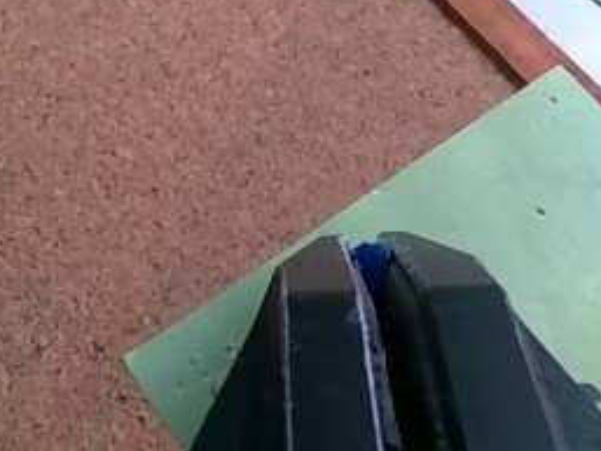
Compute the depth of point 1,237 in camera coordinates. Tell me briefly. The depth is 9.0 inches.
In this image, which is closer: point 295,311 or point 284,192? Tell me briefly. point 295,311
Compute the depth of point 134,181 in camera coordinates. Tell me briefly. It's roughly 9.5 inches from the lens.
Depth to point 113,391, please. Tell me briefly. About 8.0 inches.
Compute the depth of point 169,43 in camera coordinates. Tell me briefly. The camera is 10.9 inches from point 169,43.
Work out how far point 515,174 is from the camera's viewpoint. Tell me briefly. Point 515,174 sits about 5.8 inches away.
